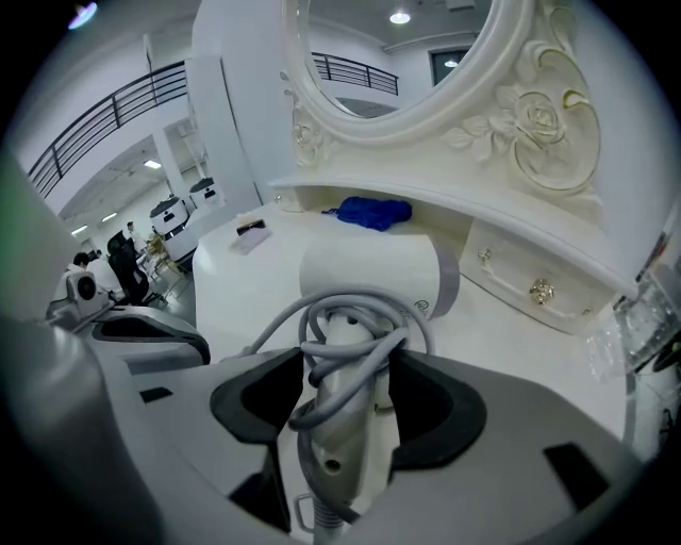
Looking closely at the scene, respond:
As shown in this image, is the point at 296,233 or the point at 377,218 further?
the point at 296,233

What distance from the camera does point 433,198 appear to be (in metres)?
0.136

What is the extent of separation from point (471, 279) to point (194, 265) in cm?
53.6

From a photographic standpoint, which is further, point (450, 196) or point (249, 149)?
point (249, 149)

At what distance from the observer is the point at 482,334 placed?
4.62 inches

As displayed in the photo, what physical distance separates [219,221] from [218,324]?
1.209 meters

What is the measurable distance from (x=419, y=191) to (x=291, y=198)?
1.146ft

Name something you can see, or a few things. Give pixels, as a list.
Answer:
- small drawer (532, 282)
- hair dryer (372, 271)

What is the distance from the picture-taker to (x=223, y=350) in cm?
14.4

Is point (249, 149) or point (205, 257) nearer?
point (205, 257)

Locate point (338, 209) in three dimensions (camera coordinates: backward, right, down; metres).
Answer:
(-0.350, -0.009, -0.141)

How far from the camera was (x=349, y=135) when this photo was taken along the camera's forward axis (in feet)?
0.892

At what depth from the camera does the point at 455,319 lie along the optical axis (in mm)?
135

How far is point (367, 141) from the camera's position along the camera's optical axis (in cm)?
25.4

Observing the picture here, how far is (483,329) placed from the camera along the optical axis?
0.394ft

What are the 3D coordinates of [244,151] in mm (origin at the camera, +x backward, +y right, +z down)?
(-859, -686, -832)

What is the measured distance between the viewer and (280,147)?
20.35 inches

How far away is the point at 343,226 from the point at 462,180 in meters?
0.221
